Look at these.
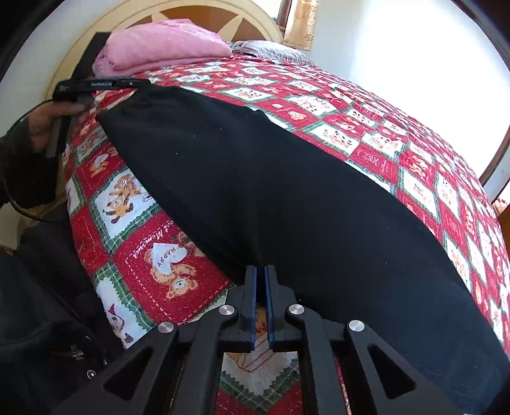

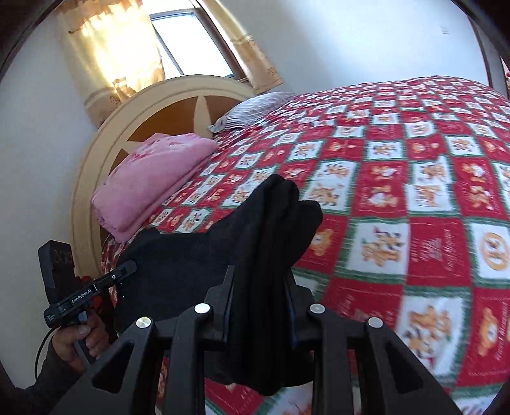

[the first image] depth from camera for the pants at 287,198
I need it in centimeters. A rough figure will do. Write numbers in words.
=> Fifteen centimetres
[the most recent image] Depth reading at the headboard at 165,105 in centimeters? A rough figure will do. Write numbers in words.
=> Ninety-six centimetres
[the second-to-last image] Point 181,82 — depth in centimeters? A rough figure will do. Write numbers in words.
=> Thirty-five centimetres
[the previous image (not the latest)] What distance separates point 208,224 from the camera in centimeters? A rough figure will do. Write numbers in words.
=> Fourteen centimetres
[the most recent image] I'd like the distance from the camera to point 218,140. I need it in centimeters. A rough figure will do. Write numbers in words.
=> One hundred five centimetres
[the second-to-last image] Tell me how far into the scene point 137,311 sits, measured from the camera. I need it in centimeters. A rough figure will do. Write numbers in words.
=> Eleven centimetres
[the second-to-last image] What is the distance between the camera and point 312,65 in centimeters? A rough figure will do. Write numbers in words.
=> One hundred ten centimetres
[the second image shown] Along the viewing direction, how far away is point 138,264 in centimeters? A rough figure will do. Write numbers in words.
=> Twenty-three centimetres
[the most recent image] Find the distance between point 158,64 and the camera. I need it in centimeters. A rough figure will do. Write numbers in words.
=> Eighty-six centimetres
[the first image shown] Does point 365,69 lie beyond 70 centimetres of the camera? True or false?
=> True
